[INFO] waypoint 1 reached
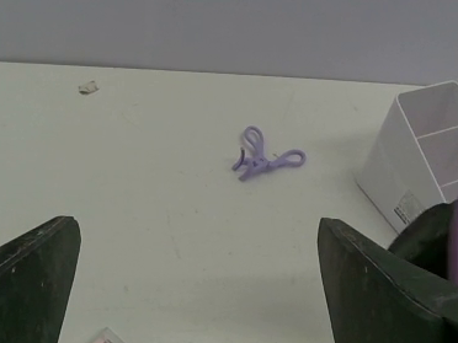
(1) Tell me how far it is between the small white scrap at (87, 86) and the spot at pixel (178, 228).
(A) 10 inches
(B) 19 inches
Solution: (A)
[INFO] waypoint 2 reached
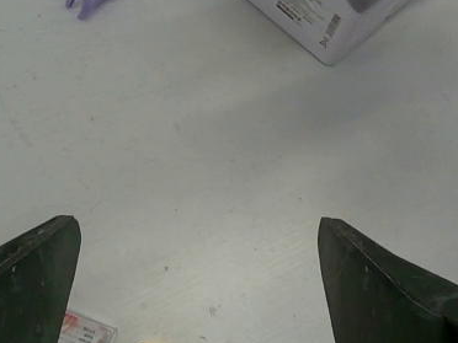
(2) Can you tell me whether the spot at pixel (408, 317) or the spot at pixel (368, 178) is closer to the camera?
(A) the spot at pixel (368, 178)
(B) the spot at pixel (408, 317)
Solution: (B)
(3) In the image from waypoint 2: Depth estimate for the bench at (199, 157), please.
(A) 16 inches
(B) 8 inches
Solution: (A)
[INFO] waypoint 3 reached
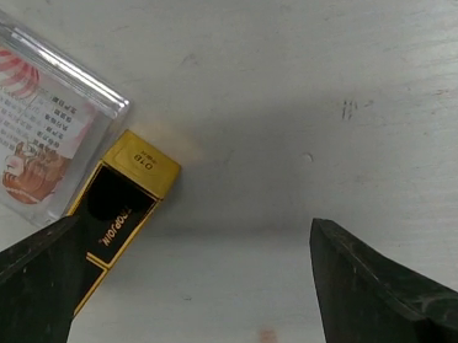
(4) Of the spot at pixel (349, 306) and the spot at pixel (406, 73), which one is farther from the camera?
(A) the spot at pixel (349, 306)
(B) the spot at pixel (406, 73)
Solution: (B)
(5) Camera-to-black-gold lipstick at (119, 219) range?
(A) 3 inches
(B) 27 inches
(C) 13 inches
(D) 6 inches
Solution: (D)
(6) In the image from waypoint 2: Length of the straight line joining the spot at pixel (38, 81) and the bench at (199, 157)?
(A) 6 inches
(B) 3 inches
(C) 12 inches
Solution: (A)
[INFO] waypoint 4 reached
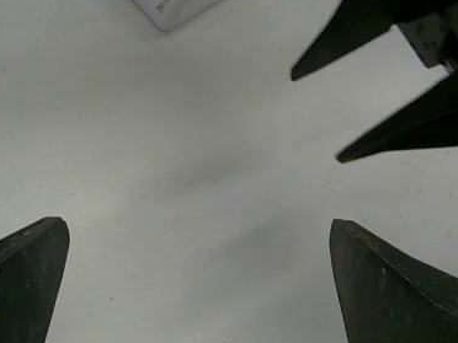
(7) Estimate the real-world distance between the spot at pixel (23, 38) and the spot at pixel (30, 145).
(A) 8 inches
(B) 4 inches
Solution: (B)
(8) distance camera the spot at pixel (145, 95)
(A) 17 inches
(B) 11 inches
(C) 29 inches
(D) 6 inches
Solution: (A)
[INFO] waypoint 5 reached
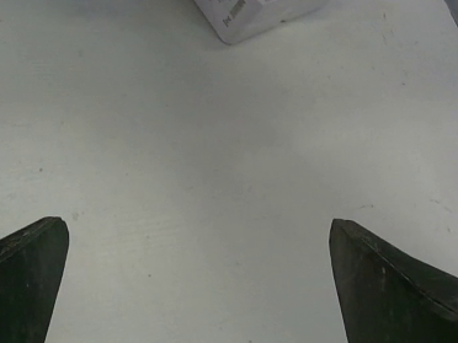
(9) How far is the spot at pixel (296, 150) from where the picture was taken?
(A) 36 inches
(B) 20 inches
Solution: (B)
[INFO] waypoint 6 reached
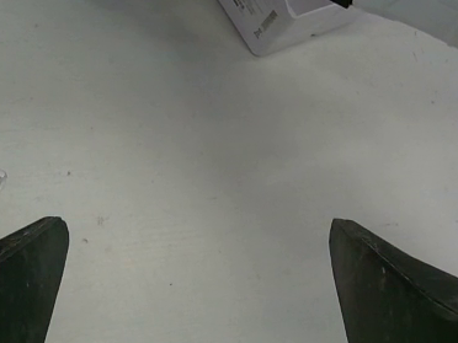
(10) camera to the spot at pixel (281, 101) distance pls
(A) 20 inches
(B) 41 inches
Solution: (A)
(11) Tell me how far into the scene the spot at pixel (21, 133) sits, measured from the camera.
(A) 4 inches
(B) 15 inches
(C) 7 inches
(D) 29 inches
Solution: (B)
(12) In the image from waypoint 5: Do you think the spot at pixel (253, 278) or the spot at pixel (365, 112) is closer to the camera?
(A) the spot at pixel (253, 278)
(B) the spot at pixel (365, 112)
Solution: (A)
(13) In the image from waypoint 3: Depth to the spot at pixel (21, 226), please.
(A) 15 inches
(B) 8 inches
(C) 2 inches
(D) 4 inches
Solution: (B)
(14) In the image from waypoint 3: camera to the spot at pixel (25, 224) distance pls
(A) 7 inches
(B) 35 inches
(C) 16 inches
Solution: (A)
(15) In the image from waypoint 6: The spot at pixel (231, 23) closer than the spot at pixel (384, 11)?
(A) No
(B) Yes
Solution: (A)
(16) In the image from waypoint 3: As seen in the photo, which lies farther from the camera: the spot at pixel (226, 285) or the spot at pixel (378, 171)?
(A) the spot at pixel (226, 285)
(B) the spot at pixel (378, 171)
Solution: (A)
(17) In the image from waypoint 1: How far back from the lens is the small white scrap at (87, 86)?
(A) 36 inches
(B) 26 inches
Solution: (B)
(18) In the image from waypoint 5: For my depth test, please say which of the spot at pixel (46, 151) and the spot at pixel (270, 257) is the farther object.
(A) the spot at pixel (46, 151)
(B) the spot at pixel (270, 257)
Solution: (B)
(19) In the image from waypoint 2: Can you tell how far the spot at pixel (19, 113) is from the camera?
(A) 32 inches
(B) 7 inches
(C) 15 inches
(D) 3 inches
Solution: (C)
